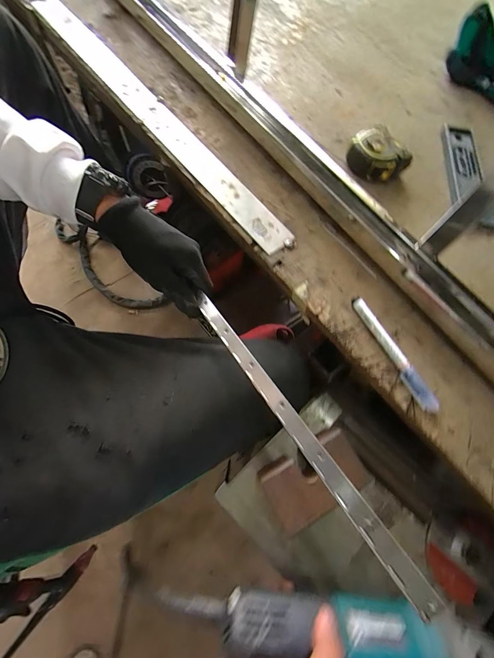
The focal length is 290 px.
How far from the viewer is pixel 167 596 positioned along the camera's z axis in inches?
10.79

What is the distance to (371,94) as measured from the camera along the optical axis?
483 mm

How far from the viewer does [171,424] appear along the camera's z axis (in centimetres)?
28.9

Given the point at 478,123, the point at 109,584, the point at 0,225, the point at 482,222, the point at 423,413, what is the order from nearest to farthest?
the point at 423,413 < the point at 0,225 < the point at 482,222 < the point at 478,123 < the point at 109,584

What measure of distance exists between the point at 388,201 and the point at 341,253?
0.131m

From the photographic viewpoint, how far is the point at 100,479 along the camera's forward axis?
0.862 ft

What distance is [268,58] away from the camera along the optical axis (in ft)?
1.659

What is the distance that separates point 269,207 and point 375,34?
49.3cm

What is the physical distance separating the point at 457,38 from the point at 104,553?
1.461 metres

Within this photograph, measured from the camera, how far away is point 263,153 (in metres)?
0.419

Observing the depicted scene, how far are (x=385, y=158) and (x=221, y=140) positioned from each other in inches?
9.09

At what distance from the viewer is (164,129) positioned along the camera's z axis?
0.429 m

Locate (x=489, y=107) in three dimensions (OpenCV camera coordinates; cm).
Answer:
(42.3, -38.7, 50.7)

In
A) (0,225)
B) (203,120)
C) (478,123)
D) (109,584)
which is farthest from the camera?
(109,584)

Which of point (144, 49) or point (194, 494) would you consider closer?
point (144, 49)

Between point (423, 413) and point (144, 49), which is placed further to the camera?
point (144, 49)

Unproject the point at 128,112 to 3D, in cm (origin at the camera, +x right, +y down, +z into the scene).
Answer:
(-18.1, -33.0, 44.3)

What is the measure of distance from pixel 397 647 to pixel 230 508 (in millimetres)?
193

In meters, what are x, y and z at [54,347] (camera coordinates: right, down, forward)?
(-0.203, 0.020, 0.308)

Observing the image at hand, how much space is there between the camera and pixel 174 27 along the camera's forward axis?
1.540 ft

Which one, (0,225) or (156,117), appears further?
(156,117)

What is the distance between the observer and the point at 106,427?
0.911ft

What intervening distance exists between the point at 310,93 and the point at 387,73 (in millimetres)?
153
